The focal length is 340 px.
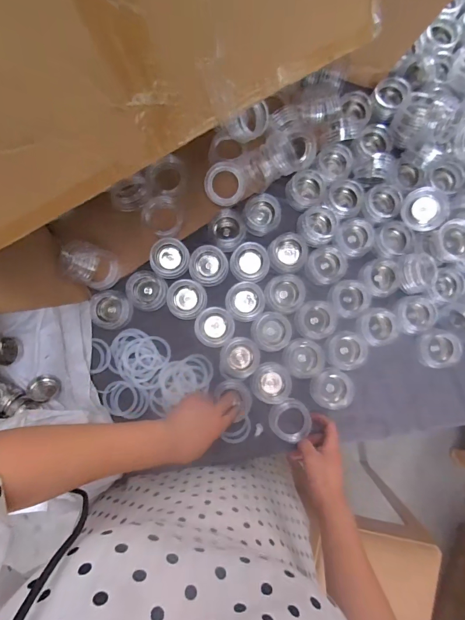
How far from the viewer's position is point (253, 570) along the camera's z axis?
9.76 inches

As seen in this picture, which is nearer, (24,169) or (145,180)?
(24,169)

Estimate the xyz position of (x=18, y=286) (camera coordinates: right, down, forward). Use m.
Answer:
(-0.261, -0.029, 0.410)

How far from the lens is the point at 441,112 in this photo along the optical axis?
50.0 centimetres

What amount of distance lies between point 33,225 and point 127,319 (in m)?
0.244

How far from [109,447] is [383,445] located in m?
1.162

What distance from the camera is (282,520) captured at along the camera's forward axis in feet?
1.626

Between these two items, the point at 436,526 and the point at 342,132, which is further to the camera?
the point at 436,526

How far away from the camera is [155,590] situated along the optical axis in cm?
21.0

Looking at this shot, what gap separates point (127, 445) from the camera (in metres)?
0.390

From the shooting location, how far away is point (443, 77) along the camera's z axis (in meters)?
0.573

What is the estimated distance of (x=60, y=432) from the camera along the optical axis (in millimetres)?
350

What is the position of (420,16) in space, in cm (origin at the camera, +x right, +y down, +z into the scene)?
(27.7, -43.4, 49.6)

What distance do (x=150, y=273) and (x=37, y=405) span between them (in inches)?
10.66

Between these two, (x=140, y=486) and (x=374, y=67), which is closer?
(x=140, y=486)

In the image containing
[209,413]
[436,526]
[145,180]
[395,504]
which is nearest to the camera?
[209,413]

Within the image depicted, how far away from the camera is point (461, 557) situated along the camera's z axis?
1124mm

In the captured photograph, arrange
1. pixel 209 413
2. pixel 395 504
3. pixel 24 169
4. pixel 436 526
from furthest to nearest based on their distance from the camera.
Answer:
pixel 436 526 > pixel 395 504 > pixel 209 413 > pixel 24 169

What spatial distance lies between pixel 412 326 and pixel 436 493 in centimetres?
100.7

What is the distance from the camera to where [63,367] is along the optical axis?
53.8cm

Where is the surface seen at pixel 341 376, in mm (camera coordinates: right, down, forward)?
(173, 105, 534)

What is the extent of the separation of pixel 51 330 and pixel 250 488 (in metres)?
0.398

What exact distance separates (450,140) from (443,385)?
396 mm
